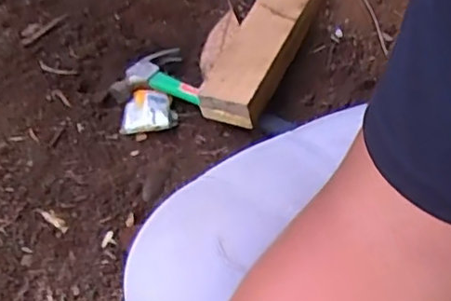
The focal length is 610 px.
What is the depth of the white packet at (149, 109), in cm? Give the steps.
Edge pixels: (121, 119), (177, 119)
Physical size ~ 6.6 cm
Apparent size = 177 - 121 = 56 px
Depth = focal length * physical size / apparent size = 610 * 6.6 / 56 = 71.9 cm
